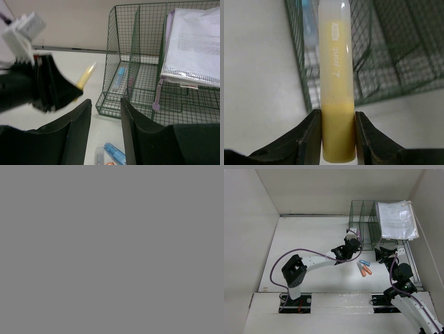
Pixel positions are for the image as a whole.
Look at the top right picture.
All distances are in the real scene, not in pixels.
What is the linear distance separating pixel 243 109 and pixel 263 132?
45 millimetres

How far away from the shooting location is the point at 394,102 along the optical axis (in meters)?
0.350

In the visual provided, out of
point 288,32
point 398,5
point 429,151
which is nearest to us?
point 429,151

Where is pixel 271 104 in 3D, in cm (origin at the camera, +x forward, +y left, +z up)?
(31.3, 9.6, -3.4)

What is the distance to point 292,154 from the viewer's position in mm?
69

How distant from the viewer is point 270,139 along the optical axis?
0.295m

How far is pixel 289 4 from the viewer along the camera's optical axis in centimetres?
36.6

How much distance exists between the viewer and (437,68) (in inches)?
15.45

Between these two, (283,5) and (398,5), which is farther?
(398,5)

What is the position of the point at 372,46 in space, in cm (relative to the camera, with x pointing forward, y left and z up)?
(37.8, -7.2, 6.7)

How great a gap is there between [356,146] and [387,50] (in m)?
0.288

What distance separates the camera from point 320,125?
12.9cm

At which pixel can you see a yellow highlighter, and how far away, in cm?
(336, 59), 14.5 cm

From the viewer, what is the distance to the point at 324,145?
5.43 inches

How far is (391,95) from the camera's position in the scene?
35.2cm

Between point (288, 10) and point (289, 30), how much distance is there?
0.037 m

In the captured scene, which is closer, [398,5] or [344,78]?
[344,78]

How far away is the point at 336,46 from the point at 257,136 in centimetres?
21.3
